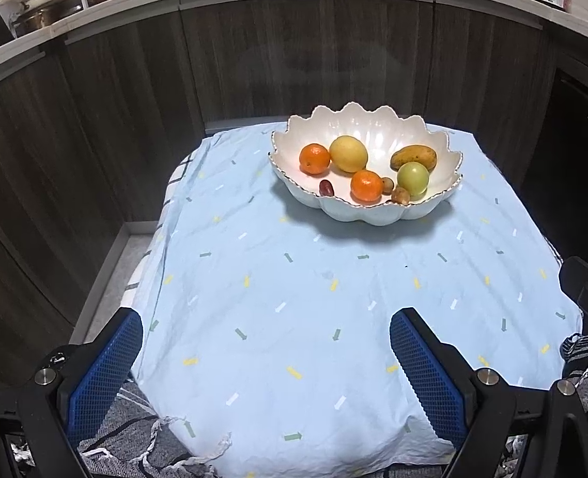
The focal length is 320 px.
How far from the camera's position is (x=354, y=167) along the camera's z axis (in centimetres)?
46.3

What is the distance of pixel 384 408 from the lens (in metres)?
0.246

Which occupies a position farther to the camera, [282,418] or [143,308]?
[143,308]

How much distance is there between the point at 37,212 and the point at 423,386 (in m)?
0.843

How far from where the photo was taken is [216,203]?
453mm

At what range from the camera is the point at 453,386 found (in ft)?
0.231

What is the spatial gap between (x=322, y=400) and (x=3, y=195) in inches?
28.63

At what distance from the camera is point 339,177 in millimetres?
483

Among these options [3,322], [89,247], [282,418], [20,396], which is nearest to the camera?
[20,396]

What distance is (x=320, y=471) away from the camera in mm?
218

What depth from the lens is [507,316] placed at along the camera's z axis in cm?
29.5

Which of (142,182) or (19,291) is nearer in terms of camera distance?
(19,291)

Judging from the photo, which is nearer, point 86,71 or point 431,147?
point 431,147

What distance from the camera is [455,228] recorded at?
1.308 feet

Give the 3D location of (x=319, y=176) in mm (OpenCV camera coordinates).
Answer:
(39, -96, 485)

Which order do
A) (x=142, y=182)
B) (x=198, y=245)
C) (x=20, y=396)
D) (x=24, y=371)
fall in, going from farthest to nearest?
(x=142, y=182)
(x=24, y=371)
(x=198, y=245)
(x=20, y=396)

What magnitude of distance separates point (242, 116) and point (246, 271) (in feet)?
1.762

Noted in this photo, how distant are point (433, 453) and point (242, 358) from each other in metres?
0.212

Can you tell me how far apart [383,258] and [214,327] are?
0.211 metres

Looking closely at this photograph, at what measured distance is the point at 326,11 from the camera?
1.870 feet

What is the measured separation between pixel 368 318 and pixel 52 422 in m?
0.304

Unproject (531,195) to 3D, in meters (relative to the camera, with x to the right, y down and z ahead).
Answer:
(0.775, -0.126, 0.810)

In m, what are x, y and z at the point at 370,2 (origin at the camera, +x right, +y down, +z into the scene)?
(0.185, -0.520, 0.550)
